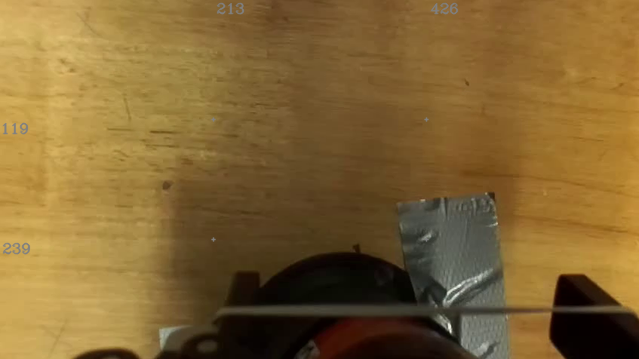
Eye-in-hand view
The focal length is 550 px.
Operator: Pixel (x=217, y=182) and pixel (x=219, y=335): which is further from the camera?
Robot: Looks like pixel (x=217, y=182).
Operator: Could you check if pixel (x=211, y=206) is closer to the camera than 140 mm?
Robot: no
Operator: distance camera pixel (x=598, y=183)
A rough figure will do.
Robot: It's roughly 277 mm from the lens.
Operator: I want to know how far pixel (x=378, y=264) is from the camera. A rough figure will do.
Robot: Around 257 mm.
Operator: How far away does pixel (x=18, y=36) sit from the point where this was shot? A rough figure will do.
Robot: Approximately 244 mm.
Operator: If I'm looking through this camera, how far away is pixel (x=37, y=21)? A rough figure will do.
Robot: Roughly 245 mm.
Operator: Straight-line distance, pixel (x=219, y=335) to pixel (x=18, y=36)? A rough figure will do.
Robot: Roughly 195 mm in a straight line.
